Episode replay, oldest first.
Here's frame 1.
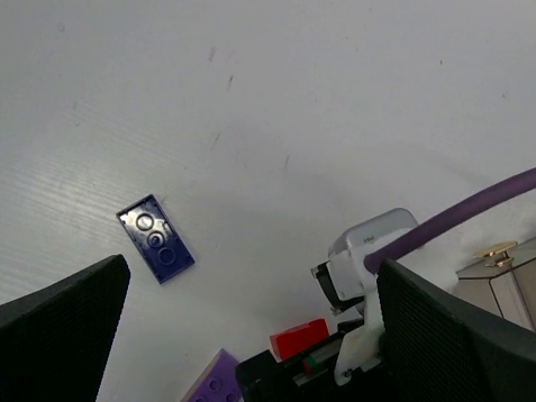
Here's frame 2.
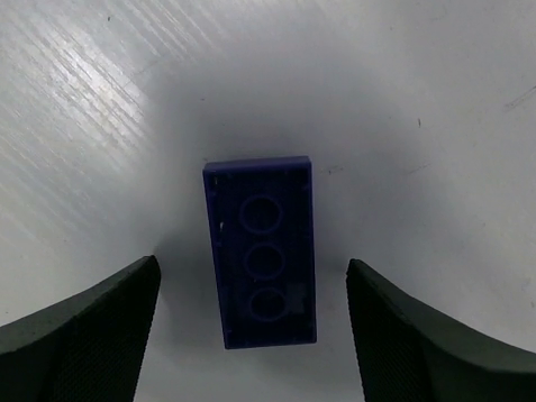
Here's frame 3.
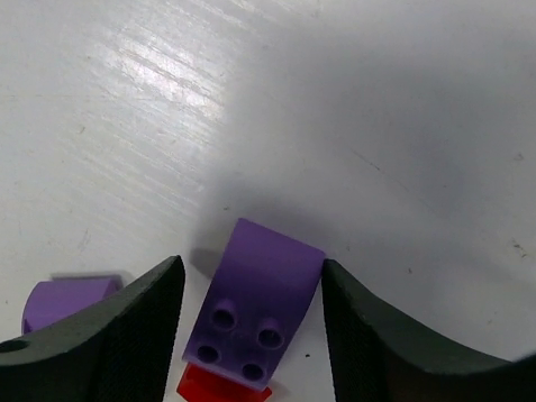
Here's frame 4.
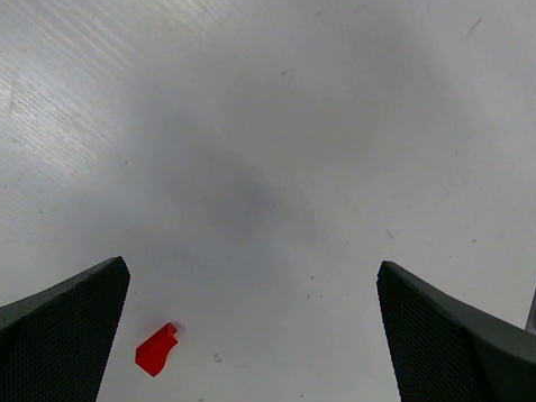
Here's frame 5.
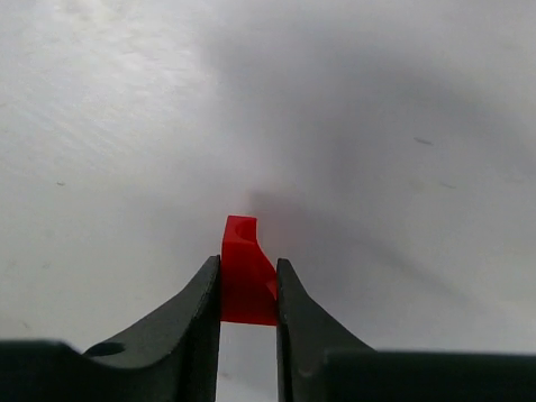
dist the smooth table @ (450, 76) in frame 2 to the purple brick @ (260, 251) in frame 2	7.6 centimetres
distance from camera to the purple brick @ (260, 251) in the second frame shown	13.6 centimetres
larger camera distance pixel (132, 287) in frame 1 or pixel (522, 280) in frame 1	pixel (522, 280) in frame 1
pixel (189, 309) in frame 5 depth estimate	9.7 centimetres
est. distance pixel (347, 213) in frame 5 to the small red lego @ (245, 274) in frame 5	4.6 centimetres
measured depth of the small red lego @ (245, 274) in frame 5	12.9 centimetres
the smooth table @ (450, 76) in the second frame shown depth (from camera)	12.9 centimetres
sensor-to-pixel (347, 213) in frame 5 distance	15.4 centimetres
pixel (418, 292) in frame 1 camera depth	11.0 centimetres
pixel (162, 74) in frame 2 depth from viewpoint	12.7 centimetres
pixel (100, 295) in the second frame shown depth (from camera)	10.5 centimetres
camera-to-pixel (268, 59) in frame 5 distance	13.2 centimetres
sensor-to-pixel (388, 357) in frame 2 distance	9.6 centimetres
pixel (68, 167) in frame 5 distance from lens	15.0 centimetres
